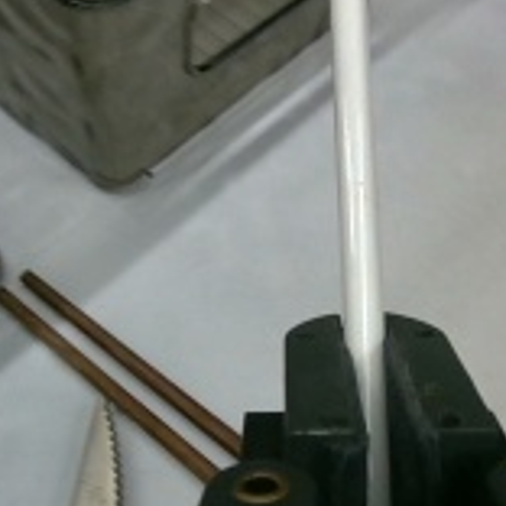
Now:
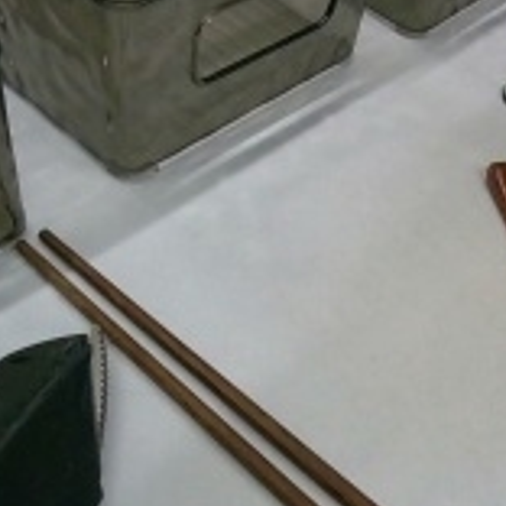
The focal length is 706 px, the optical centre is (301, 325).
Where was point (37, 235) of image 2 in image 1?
[18, 278]
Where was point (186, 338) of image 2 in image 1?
[205, 396]
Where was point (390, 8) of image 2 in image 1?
out of view
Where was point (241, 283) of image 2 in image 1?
[262, 318]
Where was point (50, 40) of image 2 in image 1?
[7, 36]
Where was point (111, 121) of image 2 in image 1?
[93, 133]
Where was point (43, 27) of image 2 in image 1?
out of view
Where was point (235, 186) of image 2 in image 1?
[244, 190]
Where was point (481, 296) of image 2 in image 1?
out of view
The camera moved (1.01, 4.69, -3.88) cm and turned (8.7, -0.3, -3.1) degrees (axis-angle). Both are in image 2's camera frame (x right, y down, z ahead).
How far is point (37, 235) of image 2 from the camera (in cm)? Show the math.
Same point in image 1: (18, 278)
Lens distortion: small
With the camera's turn undone = (18, 278) rotated by (-8.7, 0.3, 3.1) degrees = (22, 370)
Shift in y = 370 − 235 = 135 px
Pixels from centre = 370 − 325 = 45 px
Depth = (focal length × move down − pixels from centre × move ahead) ÷ shift = (706 × 4.69 − 45 × (-3.88)) ÷ 135 = (3311.14 − (-174.6)) ÷ 135 = 3485.74 ÷ 135 = 25.8 cm
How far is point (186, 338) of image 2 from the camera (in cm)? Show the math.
Same point in image 1: (205, 396)
Lens distortion: small
With the camera's turn undone = (205, 396) rotated by (-8.7, 0.3, 3.1) degrees = (199, 501)
Shift in y = 501 − 338 = 163 px
Pixels from centre = 501 − 325 = 176 px
Depth = (focal length × move down − pixels from centre × move ahead) ÷ shift = (706 × 4.69 − 176 × (-3.88)) ÷ 163 = (3311.14 − (-682.88)) ÷ 163 = 3994.02 ÷ 163 = 24.5 cm
